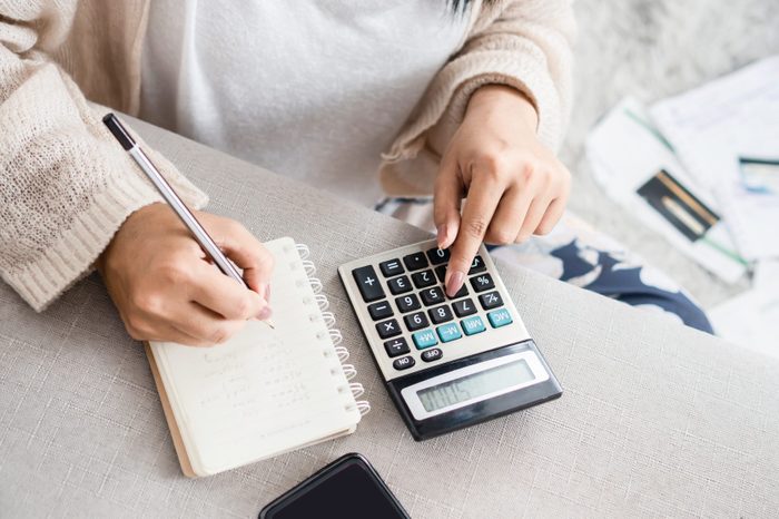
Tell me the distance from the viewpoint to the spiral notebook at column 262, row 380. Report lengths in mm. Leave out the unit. 702
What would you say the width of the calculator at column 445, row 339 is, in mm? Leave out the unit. 112
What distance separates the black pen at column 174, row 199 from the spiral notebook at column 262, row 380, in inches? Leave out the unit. 5.4
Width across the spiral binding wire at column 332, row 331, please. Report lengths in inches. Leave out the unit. 0.5
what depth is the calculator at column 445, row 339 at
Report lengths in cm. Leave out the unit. 73.8
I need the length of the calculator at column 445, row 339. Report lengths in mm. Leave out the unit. 160
